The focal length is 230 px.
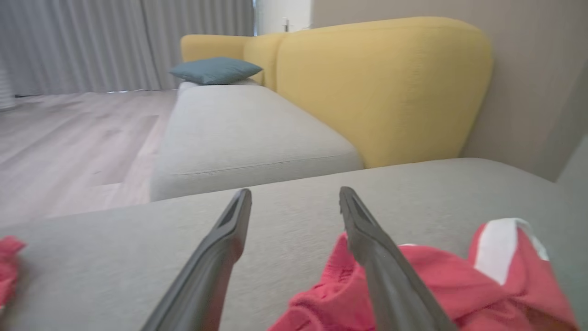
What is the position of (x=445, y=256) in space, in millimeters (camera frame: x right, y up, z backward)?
(113, -60, -163)

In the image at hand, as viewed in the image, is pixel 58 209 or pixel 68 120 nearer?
pixel 58 209

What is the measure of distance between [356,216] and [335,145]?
1.899 ft

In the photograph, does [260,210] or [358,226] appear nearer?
[358,226]

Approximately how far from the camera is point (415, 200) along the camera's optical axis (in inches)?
13.79

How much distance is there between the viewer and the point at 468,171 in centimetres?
47.1

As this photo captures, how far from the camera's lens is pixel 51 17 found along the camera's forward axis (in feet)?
7.841

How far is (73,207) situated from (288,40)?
51.94 inches

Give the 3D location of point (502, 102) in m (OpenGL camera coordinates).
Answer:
(0.581, 0.205, -0.599)

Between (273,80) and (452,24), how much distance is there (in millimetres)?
1191

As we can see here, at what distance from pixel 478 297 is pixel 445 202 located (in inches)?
9.05

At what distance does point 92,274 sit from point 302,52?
1.117 m

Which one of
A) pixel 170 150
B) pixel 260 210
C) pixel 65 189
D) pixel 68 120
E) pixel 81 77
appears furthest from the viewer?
pixel 81 77

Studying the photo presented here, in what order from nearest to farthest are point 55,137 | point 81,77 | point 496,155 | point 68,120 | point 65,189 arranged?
point 496,155 < point 65,189 < point 55,137 < point 68,120 < point 81,77

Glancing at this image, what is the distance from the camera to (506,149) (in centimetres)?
60.8

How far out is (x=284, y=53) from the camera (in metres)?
1.310

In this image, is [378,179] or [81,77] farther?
[81,77]

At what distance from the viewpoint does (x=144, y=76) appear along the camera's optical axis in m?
3.001

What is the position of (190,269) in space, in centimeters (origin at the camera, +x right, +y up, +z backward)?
(-3.0, -2.7, -6.4)

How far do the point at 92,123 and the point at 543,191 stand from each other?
101.11 inches

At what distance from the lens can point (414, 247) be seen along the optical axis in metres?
0.164

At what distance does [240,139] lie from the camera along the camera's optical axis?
0.598 meters

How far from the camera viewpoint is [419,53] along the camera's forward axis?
0.516 metres
